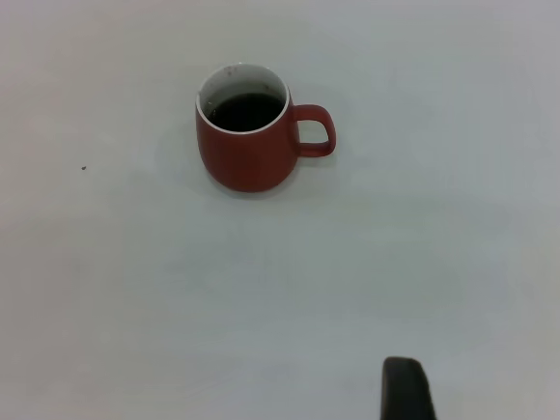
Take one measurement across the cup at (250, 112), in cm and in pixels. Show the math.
True size ≈ 11.1 cm
Edge pixels: (224, 67), (288, 175)
Size in pixels = √((288 − 224)² + (175 − 67)²) = 126 px
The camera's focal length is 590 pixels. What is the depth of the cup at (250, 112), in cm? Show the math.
Distance = focal length × true size / size in pixels = 590 × 11.1 / 126 = 52.0 cm
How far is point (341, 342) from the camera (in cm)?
48.8
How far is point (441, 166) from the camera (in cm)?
58.1
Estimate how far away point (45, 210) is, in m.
0.54
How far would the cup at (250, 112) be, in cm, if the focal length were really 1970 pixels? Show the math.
Distance = focal length × true size / size in pixels = 1970 × 11.1 / 126 = 173.5 cm
